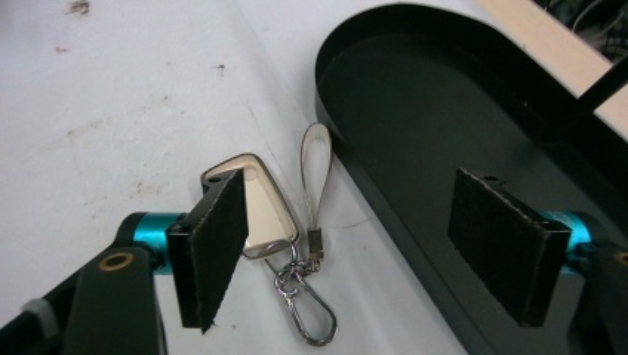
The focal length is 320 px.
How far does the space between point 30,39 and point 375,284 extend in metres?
0.342

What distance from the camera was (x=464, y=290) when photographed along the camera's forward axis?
18.4cm

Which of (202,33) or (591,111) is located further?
(202,33)

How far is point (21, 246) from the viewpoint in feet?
0.628

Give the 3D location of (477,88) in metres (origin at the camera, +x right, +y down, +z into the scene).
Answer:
(0.130, -0.071, 0.253)

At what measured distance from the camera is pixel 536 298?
73 mm

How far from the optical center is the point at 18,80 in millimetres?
251

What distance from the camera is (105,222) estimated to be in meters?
0.199

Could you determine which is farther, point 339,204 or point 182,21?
point 182,21

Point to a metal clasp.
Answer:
(308, 295)

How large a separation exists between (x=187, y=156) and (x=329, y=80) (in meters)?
0.122

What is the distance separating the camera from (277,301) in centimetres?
17.9

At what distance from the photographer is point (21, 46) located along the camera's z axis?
0.268 m

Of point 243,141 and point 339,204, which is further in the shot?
point 243,141

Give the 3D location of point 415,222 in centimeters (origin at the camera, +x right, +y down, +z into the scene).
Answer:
(6.4, 2.9, 20.2)

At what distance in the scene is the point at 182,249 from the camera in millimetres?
71

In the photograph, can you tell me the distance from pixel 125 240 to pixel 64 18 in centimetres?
32.0

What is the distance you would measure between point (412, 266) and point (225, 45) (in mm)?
228
